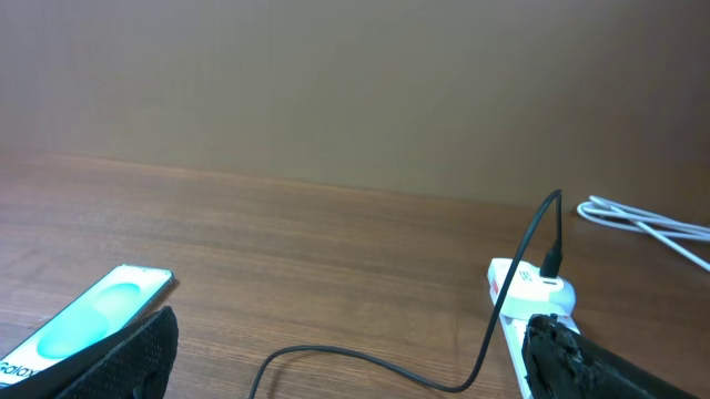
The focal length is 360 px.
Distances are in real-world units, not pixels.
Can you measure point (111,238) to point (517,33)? 24.3 in
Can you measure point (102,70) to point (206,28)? 8.4 in
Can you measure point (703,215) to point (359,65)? 24.2 in
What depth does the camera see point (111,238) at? 17.7 in
